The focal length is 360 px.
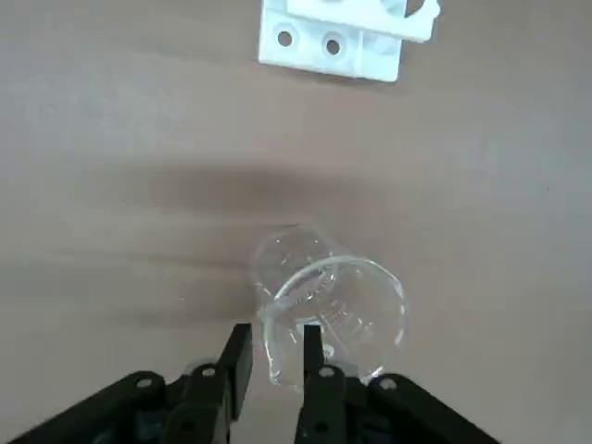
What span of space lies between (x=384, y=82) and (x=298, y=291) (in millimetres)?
170

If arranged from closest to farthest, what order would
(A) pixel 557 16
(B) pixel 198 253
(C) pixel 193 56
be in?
1. (C) pixel 193 56
2. (B) pixel 198 253
3. (A) pixel 557 16

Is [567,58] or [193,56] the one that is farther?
[567,58]

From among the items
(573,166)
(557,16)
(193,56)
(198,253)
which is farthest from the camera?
(573,166)

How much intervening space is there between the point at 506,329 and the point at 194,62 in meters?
0.35

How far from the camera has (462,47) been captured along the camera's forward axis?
0.27 m

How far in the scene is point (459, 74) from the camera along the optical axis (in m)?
0.28

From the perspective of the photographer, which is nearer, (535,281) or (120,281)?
(120,281)

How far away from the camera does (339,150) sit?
0.27 m

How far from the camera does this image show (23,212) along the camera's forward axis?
0.748ft

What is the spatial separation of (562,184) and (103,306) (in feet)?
1.29

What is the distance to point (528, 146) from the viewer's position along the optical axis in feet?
1.00

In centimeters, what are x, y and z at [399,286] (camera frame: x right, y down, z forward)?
(8.6, 5.3, 29.6)

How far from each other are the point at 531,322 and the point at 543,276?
0.05 meters

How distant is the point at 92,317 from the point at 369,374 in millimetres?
221

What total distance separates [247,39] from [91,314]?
216mm

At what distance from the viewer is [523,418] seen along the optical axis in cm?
36.8

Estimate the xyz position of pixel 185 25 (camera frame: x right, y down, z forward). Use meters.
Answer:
(-0.070, -0.125, 0.229)

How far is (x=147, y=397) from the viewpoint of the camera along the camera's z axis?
3.89 inches

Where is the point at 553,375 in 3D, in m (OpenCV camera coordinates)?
(0.267, 0.159, 0.365)

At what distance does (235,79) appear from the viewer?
0.24 metres

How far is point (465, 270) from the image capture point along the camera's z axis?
1.031 ft

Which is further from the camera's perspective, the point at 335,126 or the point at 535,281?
the point at 535,281
